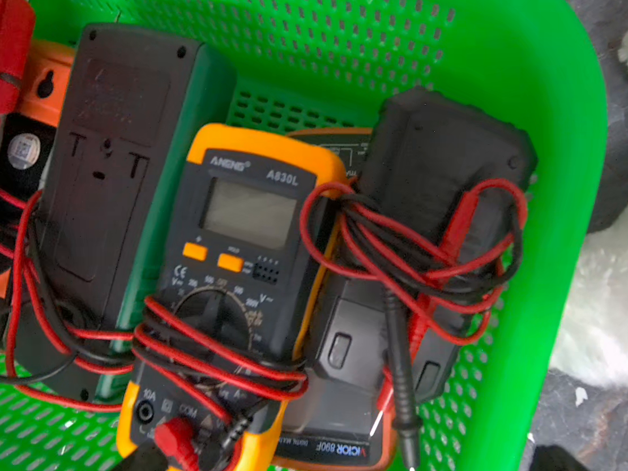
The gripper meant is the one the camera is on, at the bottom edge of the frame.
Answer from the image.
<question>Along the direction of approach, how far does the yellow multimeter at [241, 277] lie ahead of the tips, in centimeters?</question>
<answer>Close to 6.9 centimeters.</answer>
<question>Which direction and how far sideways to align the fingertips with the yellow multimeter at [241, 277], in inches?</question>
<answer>Roughly 1.9 inches to the left.</answer>
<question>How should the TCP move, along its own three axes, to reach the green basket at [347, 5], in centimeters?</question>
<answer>Move 0.6 centimeters to the left, 10.1 centimeters up and 14.2 centimeters forward.</answer>
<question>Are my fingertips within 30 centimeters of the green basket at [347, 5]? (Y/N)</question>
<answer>Y</answer>
